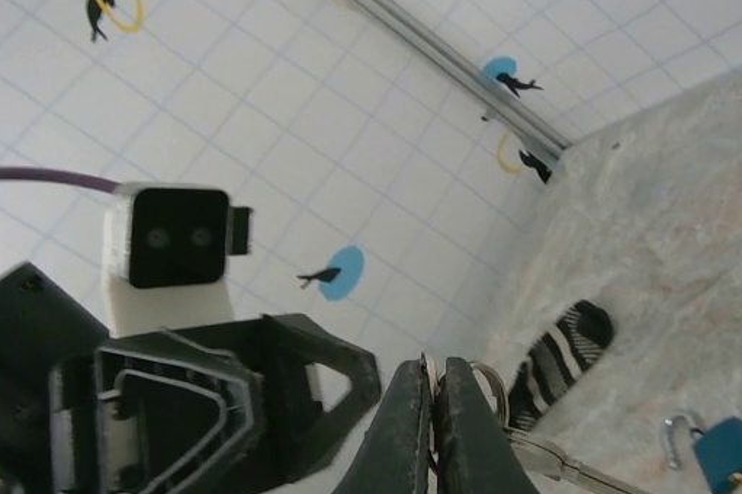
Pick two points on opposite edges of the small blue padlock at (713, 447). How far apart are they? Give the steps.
True span ≈ 3.9 cm
Endpoints: (709, 488), (716, 424)
Span in pixels = √((716 − 709)² + (488 − 424)²) = 64 px
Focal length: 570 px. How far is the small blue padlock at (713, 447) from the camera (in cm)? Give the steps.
Depth = focal length × true span ÷ span in pixels = 570 × 3.9 ÷ 64 = 34.7 cm
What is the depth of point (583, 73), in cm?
81.5
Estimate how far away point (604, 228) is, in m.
0.667
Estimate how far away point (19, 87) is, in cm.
70.1
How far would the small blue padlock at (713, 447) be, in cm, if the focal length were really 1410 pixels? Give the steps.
Depth = focal length × true span ÷ span in pixels = 1410 × 3.9 ÷ 64 = 85.9 cm
